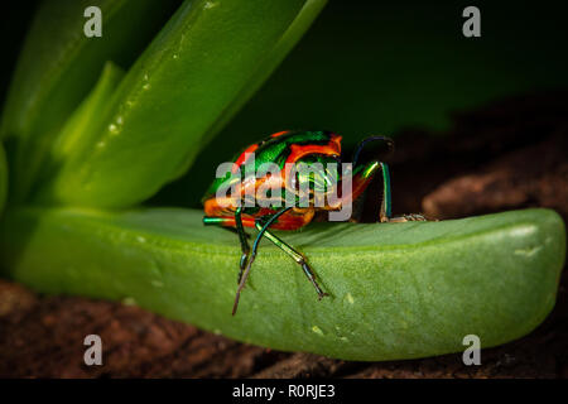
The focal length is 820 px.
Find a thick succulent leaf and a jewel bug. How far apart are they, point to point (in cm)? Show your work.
Thick succulent leaf: at (82, 120), depth ≈ 6.9 cm
Jewel bug: at (295, 213), depth ≈ 6.1 cm
Difference in the image plane ≈ 1.9 cm
Depth difference = 6.9 - 6.1 = 0.8 cm
Total distance = √(difference in the image plane² + depth difference²) = √(1.9² + 0.8²) = 2.1 cm
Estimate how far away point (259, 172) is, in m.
0.06
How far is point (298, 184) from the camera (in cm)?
6.0
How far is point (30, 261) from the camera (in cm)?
7.3
